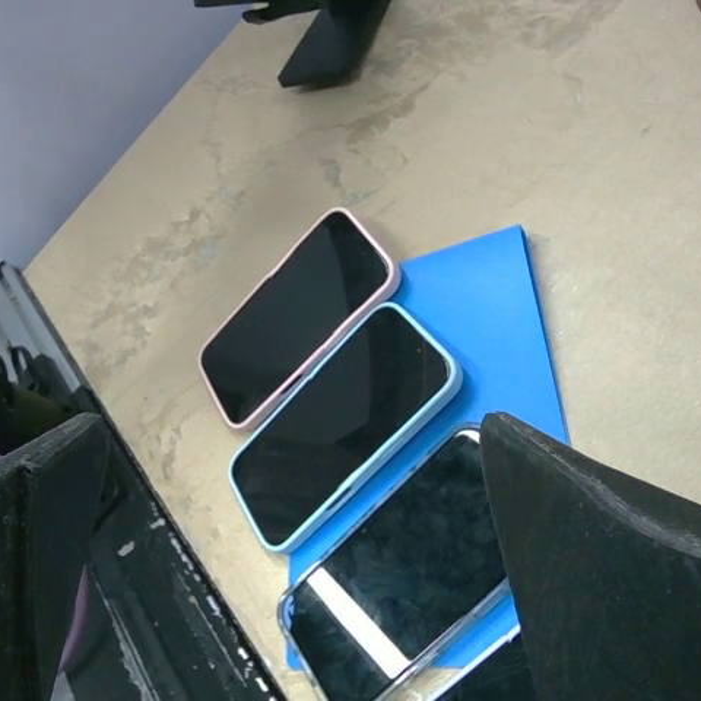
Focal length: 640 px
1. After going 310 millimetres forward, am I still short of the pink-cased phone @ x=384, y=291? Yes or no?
no
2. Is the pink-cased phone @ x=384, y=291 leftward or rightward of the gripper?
right
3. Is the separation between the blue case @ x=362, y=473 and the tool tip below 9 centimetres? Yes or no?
no
